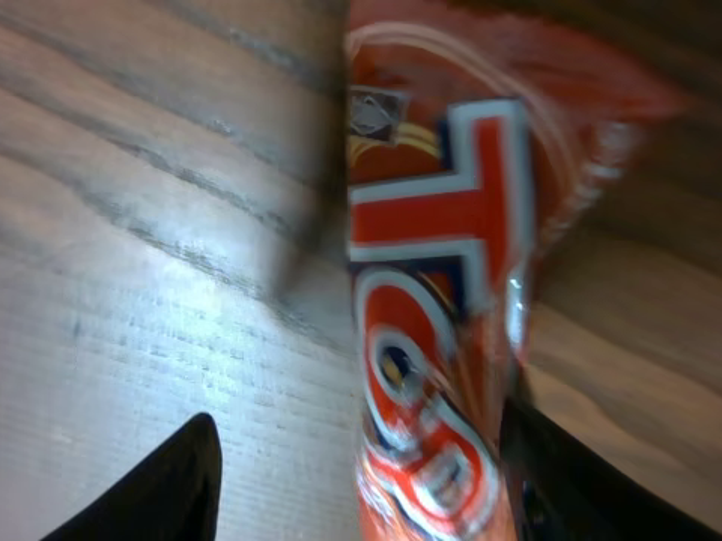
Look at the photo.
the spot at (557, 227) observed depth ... 107 mm
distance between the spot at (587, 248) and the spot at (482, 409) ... 46 mm
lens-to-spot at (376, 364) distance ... 88 mm
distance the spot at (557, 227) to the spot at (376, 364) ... 51 mm
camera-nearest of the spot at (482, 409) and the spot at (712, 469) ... the spot at (482, 409)
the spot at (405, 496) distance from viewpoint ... 95 mm
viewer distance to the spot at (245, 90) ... 96 mm
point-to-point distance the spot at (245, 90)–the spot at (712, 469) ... 154 mm
